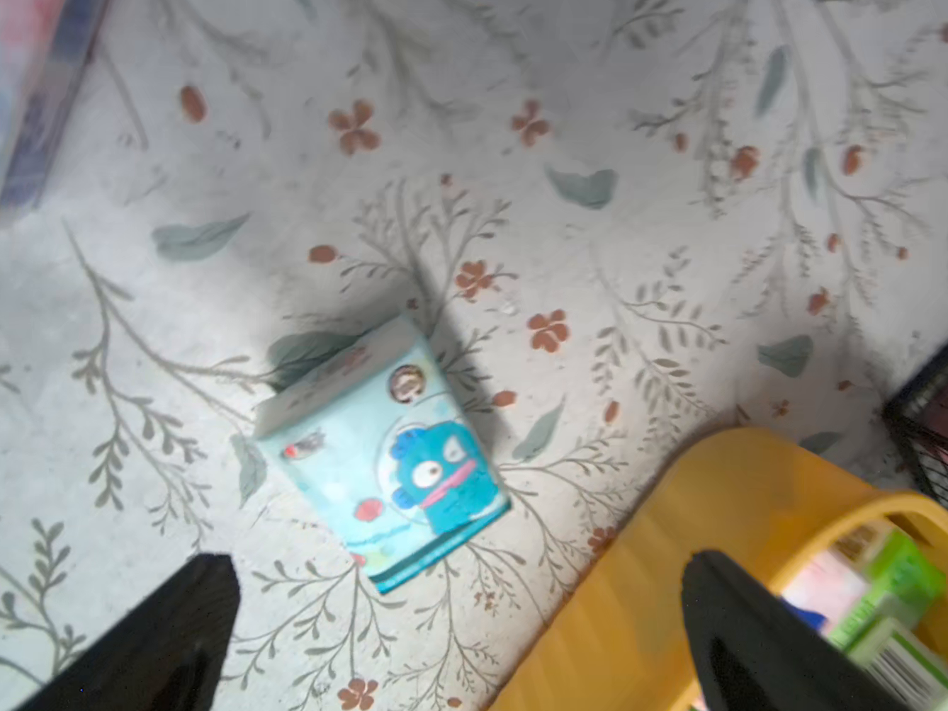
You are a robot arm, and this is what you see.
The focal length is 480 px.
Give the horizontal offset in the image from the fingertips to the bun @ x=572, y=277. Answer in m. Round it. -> Not in frame.
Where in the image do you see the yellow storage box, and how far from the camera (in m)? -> x=728, y=471, 0.19 m
